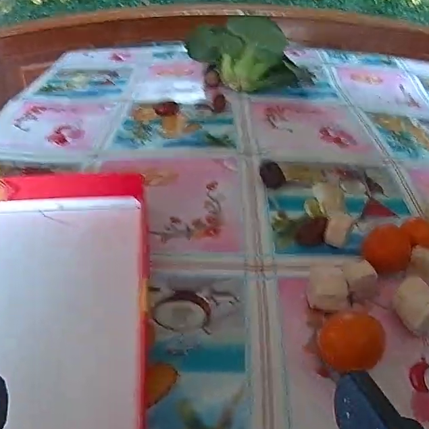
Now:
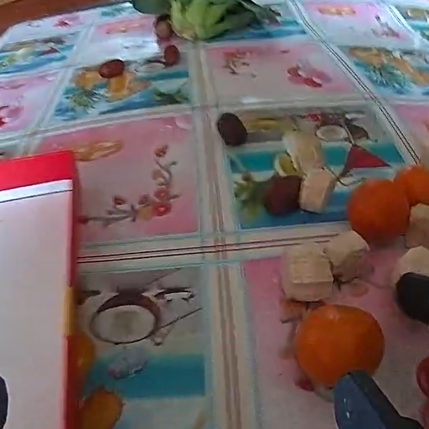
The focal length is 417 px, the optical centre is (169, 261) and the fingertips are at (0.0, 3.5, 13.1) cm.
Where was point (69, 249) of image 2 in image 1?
[141, 253]
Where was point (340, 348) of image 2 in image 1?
[353, 342]
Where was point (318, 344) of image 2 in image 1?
[336, 340]
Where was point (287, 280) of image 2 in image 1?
[312, 294]
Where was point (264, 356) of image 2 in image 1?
[292, 349]
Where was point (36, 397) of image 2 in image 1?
[107, 365]
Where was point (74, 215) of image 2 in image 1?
[144, 226]
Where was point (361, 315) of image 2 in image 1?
[371, 320]
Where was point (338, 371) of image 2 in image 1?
[347, 366]
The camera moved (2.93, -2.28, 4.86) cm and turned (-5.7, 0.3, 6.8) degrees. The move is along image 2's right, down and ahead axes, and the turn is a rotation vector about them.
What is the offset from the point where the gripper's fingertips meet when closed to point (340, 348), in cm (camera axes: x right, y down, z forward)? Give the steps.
In image 1: (353, 342)
Lens distortion: significant, but it mostly cancels in the depth
With the camera's turn undone = (353, 342) rotated by (5.7, -0.3, -6.8) degrees = (354, 278)
Disparity in y = 278 - 348 = -70 px
Pixels from centre = 278 - 261 = 17 px
Depth = (focal length * move down - pixels from centre * move ahead) / disparity = (417 * (-2.28) - 17 * 4.86) / (-70) = (-950.76 - 82.62) / (-70) = -1033.38 / (-70) = 14.8 cm
Right of the camera ~ 6.6 cm
Down from the camera ~ 3.4 cm
Offset = (right, down, depth) - fingertips = (6.6, 3.4, 14.8) - (0.0, 3.5, 13.1) = (6.6, -0.1, 1.7) cm
Between the fingers? no
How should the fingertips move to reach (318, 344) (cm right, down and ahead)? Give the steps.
In image 1: (336, 340)
Lens distortion: significant, but it mostly cancels in the depth
With the camera's turn undone = (336, 340) rotated by (5.7, -0.3, -6.8) degrees = (337, 278)
Disparity in y = 278 - 344 = -66 px
Pixels from centre = 278 - 261 = 17 px
Depth = (focal length * move down - pixels from centre * move ahead) / disparity = (417 * (-2.28) - 17 * 4.86) / (-66) = (-950.76 - 82.62) / (-66) = -1033.38 / (-66) = 15.7 cm
Right of the camera ~ 6.0 cm
Down from the camera ~ 3.3 cm
Offset = (right, down, depth) - fingertips = (6.0, 3.3, 15.7) - (0.0, 3.5, 13.1) = (6.0, -0.2, 2.6) cm
Between the fingers? no
